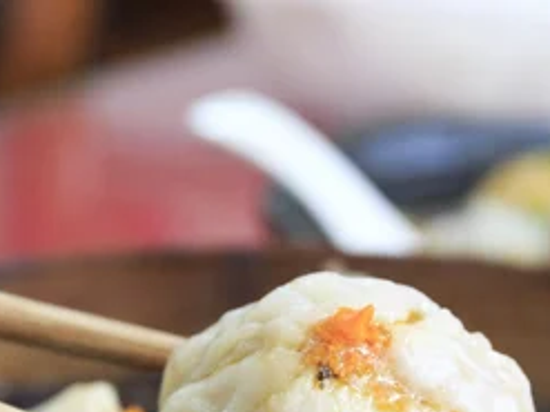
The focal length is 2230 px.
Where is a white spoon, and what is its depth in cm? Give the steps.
Pixel: (306, 170)
Opposite edges: (203, 96), (415, 252)
Size in the image = √((415 - 203)² + (252 - 96)²) = 263 px
Physical size ≈ 5.6 cm
Depth = focal length · physical size / size in the image = 2230 · 5.6 / 263 = 47.5 cm
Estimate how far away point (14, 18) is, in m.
0.704
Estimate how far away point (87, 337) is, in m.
0.320
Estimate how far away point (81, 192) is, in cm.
58.9
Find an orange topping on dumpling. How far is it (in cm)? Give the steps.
Pixel: (348, 344)
Opposite edges: (308, 359), (386, 328)
Size in the image = √((386 - 308)² + (359 - 328)²) = 84 px
Physical size ≈ 1.1 cm
Depth = focal length · physical size / size in the image = 2230 · 1.1 / 84 = 29.2 cm
